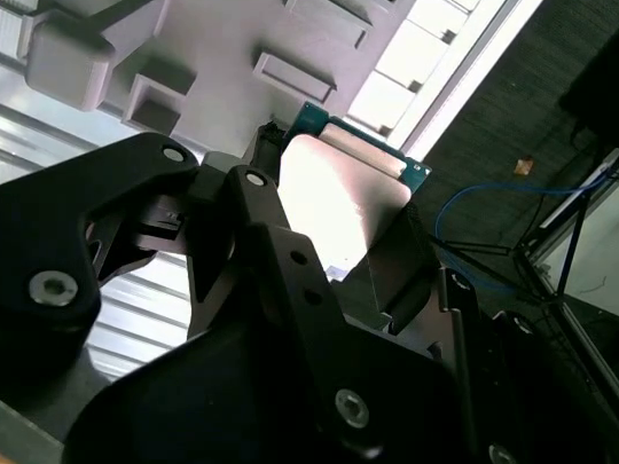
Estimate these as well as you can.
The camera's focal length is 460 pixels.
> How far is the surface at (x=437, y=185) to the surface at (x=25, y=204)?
132.8 centimetres.
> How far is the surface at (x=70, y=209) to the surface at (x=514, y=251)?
139.6 centimetres.
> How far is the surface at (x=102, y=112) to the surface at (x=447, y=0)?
25.5 centimetres.
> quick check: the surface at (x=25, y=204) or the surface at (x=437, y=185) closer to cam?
The surface at (x=25, y=204).
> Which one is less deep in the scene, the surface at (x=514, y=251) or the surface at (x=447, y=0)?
The surface at (x=447, y=0).
